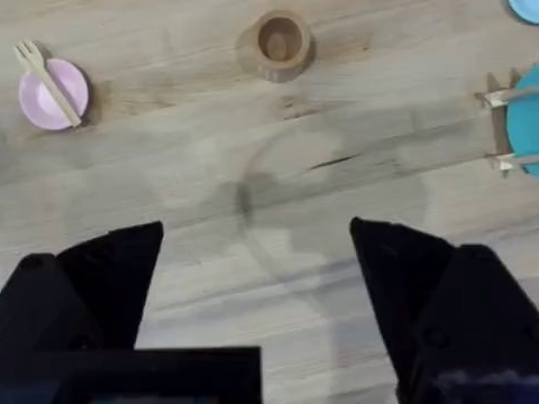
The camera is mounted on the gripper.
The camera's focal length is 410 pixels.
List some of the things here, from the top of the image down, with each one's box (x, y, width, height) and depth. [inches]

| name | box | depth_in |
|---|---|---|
| wooden cup | [237, 10, 77, 73] | 17.2 |
| wooden fork | [13, 40, 68, 87] | 18.4 |
| pink plate | [19, 58, 70, 72] | 18.4 |

